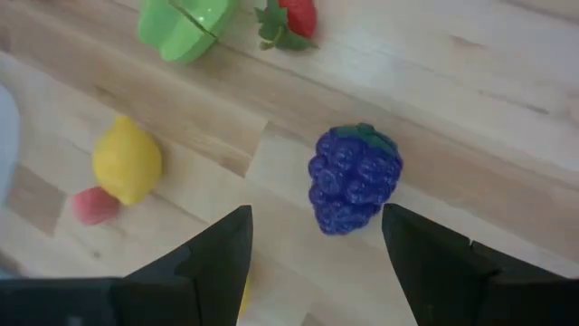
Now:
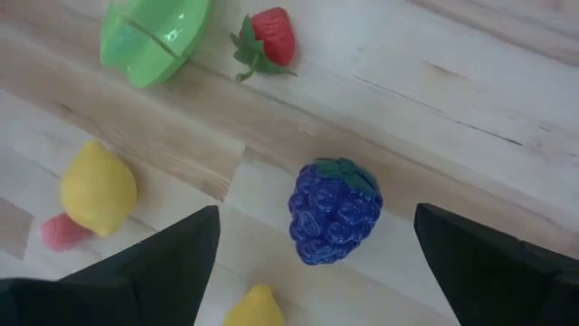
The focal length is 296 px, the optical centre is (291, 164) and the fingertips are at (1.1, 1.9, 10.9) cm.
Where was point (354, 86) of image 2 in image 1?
[375, 60]
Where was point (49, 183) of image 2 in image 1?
[82, 161]
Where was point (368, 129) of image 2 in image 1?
[388, 102]
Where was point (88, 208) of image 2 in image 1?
[116, 178]
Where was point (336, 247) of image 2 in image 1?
[355, 211]
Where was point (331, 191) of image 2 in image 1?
[351, 150]
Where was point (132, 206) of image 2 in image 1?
[156, 182]
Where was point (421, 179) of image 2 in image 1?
[440, 149]
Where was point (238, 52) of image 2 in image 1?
[262, 27]
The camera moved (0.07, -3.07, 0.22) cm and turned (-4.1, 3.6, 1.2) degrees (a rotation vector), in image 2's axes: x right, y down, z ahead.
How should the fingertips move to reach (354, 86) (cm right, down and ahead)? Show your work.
Match in image 1: (375, 60)
Lens distortion: small
Without the rotation = (375, 60) rotated by (4.1, -3.6, -1.2) degrees = (355, 36)
Disparity in y = 36 − 86 = -50 px
Pixels from centre = 36 − 164 = -128 px
Depth = (focal length × move down − pixels from centre × move ahead) ÷ disparity = (296 × (-3.07) − (-128) × 0.22) ÷ (-50) = (-908.72 − (-28.16)) ÷ (-50) = -880.56 ÷ (-50) = 17.6 cm
Right of the camera = (x − centre x) × depth ÷ focal length = (354 − 291) × 17.6 ÷ 296 = 3.7 cm
Down from the camera = (y − centre y) × depth ÷ focal length = (86 − 164) × 17.6 ÷ 296 = -4.6 cm
From the fingertips = (right, down, depth) − fingertips = (3.7, -4.6, 17.6) − (1.1, 1.9, 10.9) = (2.6, -6.5, 6.7) cm
Between the fingers? no
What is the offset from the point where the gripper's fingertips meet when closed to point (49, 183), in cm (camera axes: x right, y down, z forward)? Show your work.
Match in image 1: (82, 161)
Lens distortion: small
Without the rotation = (82, 161) rotated by (4.1, -3.6, -1.2) degrees = (52, 144)
Disparity in y = 144 − 183 = -39 px
Pixels from centre = 144 − 164 = -20 px
Depth = (focal length × move down − pixels from centre × move ahead) ÷ disparity = (296 × (-3.07) − (-20) × 0.22) ÷ (-39) = (-908.72 − (-4.4)) ÷ (-39) = -904.32 ÷ (-39) = 23.2 cm
Right of the camera ≈ -19.2 cm
Down from the camera ≈ 1.5 cm
From the fingertips = (right, down, depth) − fingertips = (-19.2, 1.5, 23.2) − (1.1, 1.9, 10.9) = (-20.3, -0.4, 12.3) cm
Between the fingers? no
